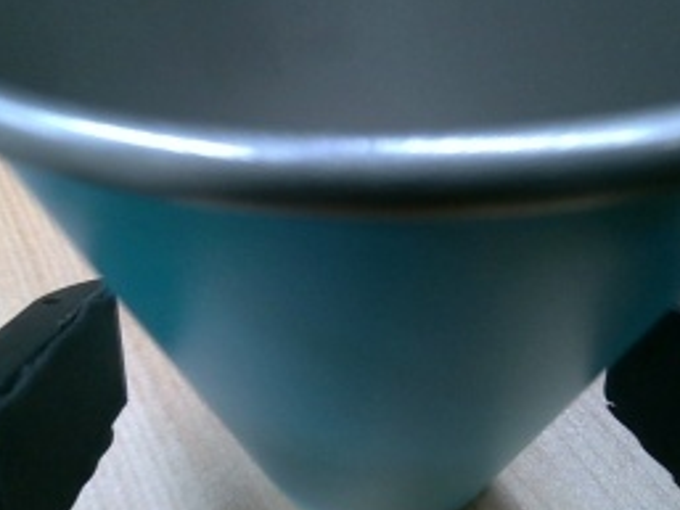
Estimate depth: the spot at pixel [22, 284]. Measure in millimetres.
approximately 167 mm

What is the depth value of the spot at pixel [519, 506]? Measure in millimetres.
approximately 124 mm

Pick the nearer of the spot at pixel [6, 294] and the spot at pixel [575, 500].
the spot at pixel [575, 500]

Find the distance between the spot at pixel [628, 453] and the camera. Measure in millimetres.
approximately 130 mm

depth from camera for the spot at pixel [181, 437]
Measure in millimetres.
approximately 136 mm

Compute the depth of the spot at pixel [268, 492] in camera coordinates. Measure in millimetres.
approximately 127 mm

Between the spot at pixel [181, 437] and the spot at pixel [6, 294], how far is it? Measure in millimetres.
approximately 73 mm

